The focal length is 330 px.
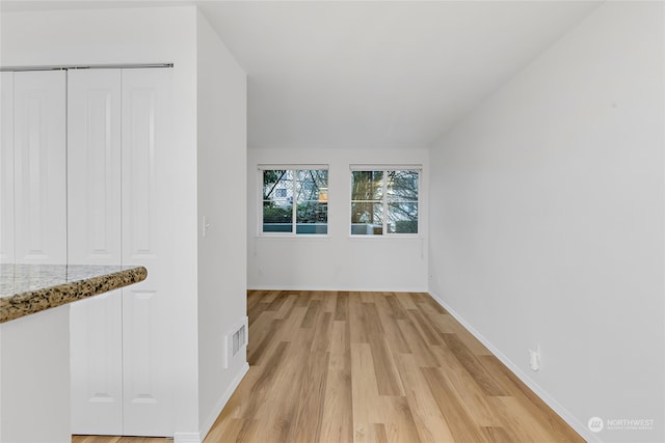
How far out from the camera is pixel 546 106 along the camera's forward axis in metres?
2.26

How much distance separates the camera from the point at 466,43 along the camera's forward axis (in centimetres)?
217

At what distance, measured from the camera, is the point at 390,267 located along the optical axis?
5559mm

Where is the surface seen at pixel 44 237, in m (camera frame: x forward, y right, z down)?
(1.89, -1.66, 0.09)

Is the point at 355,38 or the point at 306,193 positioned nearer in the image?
the point at 355,38

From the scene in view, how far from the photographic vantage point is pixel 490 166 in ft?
10.3

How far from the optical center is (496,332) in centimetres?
297

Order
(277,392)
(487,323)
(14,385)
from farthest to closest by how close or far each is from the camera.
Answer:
(487,323) > (277,392) > (14,385)

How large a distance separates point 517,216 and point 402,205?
3054 mm

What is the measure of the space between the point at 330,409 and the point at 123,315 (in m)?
1.39

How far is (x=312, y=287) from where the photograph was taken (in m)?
5.60

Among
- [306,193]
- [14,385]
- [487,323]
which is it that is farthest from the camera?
[306,193]

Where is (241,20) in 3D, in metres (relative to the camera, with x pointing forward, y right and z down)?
(1.94, -0.54, -1.19)

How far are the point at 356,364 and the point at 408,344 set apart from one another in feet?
2.31

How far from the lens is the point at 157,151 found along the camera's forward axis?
6.07 feet

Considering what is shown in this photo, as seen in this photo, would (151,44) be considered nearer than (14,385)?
No

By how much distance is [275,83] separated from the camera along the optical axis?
287 centimetres

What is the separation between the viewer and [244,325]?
261cm

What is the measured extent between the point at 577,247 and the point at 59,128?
3.10m

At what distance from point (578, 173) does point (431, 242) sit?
338cm

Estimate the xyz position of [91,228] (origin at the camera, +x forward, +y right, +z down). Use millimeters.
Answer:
(1878, -1375, 42)

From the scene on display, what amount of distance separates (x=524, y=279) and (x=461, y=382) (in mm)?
915

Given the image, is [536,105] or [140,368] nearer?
[140,368]
